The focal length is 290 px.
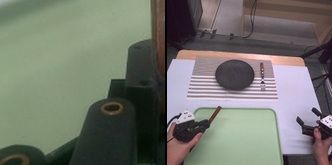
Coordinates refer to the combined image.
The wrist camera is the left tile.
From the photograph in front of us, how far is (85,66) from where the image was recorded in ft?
0.528

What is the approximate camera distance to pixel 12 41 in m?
0.165

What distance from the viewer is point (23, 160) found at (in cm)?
6.6

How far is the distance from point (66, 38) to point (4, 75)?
1.50 inches

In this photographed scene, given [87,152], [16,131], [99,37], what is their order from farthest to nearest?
[99,37]
[16,131]
[87,152]

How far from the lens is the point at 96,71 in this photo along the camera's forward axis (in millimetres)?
160

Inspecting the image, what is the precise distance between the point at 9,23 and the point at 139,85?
114 millimetres

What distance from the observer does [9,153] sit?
0.223 ft

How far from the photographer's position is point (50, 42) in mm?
166

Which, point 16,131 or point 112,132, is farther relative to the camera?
point 16,131

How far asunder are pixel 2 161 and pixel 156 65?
5.1cm

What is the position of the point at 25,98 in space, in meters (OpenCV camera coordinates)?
(-0.027, 0.008, 0.152)

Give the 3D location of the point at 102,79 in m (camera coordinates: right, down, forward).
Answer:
(0.011, -0.002, 0.158)

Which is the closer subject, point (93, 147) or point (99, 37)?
point (93, 147)

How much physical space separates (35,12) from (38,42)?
0.021 metres

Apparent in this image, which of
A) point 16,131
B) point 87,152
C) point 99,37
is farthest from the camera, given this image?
point 99,37

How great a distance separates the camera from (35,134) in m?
0.145

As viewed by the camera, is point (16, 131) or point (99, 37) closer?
point (16, 131)

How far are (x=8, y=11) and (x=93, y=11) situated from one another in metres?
0.048

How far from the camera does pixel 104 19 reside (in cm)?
17.5

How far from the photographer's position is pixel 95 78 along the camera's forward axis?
15.8cm

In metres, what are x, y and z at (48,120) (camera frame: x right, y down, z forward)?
(-0.016, 0.018, 0.148)
